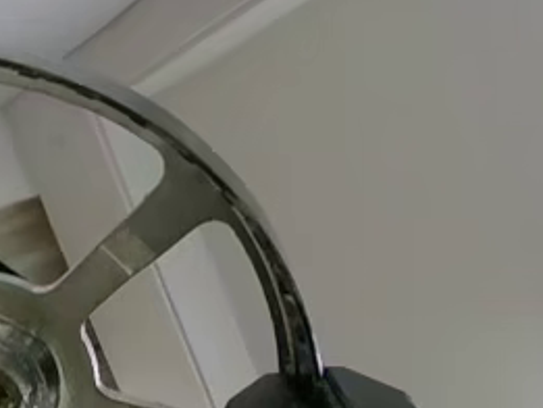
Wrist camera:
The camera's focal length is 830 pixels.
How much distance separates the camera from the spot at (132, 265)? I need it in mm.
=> 98
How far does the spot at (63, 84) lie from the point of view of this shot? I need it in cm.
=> 9.2
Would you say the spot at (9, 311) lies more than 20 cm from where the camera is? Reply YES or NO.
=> NO
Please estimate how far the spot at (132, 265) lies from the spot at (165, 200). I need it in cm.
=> 0.9
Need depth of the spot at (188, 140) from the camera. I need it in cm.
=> 9.1
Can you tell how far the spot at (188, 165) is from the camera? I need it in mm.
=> 91
